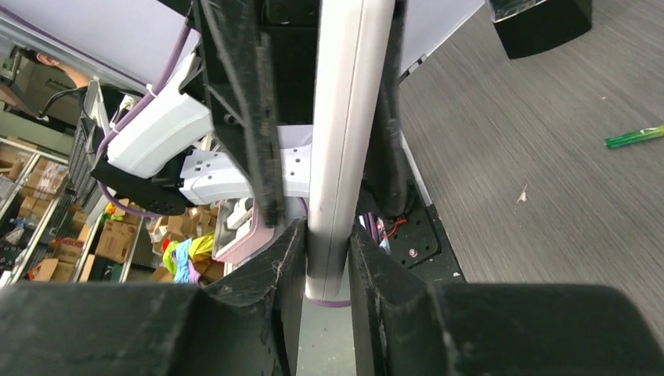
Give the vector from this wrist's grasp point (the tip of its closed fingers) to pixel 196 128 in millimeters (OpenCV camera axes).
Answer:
(-129, -75, 175)

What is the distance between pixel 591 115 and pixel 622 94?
30 millimetres

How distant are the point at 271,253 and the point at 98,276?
12.747 ft

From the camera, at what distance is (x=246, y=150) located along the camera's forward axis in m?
0.156

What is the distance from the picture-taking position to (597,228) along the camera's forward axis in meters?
0.312

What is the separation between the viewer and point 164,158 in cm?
37.3

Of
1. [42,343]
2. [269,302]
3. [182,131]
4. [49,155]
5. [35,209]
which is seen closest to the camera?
[42,343]

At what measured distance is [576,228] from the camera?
0.325 meters

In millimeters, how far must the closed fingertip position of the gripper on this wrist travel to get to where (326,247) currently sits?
23

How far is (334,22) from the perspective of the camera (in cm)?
8.3

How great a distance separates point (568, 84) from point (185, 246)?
9.059 ft

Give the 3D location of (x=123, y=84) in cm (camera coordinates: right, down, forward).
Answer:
(-37.9, -18.9, 60.3)

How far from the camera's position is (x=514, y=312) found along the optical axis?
0.033m

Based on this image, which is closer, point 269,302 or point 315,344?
point 269,302

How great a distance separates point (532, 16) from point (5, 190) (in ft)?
13.559

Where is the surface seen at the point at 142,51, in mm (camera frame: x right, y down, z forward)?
(-336, -242, 589)

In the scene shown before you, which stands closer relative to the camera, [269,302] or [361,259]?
[269,302]

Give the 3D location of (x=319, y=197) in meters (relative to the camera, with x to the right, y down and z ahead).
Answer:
(-0.005, 0.003, 0.115)

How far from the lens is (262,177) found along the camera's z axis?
11.5cm

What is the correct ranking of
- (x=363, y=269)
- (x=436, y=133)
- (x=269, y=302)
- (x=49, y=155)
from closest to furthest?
(x=269, y=302) → (x=363, y=269) → (x=436, y=133) → (x=49, y=155)

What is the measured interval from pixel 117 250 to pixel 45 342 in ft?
13.144

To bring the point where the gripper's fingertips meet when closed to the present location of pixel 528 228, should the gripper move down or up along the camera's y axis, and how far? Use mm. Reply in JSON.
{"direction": "down", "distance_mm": 25}

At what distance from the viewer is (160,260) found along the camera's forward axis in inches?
141.97

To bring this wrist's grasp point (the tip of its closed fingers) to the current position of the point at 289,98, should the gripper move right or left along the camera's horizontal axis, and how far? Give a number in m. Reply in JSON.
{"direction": "left", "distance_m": 0.020}

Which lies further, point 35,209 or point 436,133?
point 35,209

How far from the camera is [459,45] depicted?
0.537m

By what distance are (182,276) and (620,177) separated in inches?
110.63
